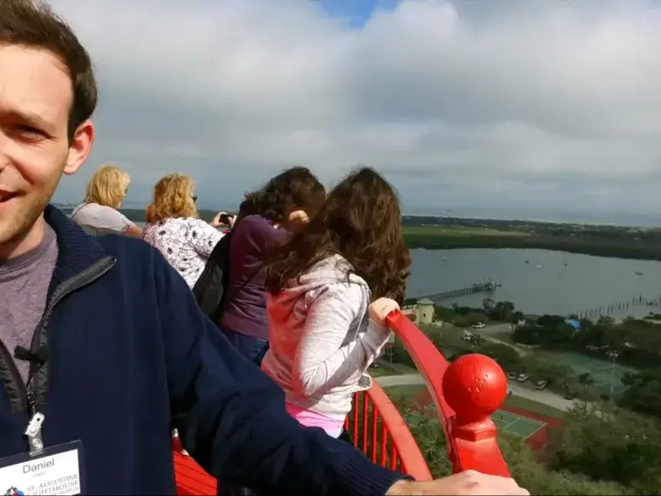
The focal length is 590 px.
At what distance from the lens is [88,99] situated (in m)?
1.05

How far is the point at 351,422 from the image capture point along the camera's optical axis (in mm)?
3003

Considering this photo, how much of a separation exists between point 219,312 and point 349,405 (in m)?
1.25

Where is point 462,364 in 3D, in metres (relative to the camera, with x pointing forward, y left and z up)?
(1.08, -0.24, -0.21)

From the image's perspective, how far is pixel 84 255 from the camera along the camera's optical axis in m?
1.00

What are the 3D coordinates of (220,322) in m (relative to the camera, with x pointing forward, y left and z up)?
(3.08, 0.58, -0.39)

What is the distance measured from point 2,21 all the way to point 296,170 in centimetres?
242

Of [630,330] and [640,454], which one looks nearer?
[640,454]

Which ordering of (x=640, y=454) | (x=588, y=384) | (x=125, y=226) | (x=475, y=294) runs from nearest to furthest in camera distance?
(x=125, y=226), (x=640, y=454), (x=588, y=384), (x=475, y=294)

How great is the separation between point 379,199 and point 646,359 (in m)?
40.3

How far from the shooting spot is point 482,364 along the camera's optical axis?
1069mm

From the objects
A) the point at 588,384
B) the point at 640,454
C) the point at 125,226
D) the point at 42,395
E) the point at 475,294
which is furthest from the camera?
the point at 475,294

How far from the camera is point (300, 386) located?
184 cm

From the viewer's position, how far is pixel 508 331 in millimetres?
36197

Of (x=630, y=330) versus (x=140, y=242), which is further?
(x=630, y=330)

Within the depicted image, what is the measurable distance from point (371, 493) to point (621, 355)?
136ft

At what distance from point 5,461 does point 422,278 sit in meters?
40.3

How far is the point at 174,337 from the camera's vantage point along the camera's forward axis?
103cm

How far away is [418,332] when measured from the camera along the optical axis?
5.71 ft

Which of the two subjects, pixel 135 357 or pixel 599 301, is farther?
pixel 599 301

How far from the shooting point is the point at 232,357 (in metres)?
1.08

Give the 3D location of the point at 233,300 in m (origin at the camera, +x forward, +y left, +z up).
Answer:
(3.06, 0.51, -0.27)

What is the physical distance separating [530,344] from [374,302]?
118 feet
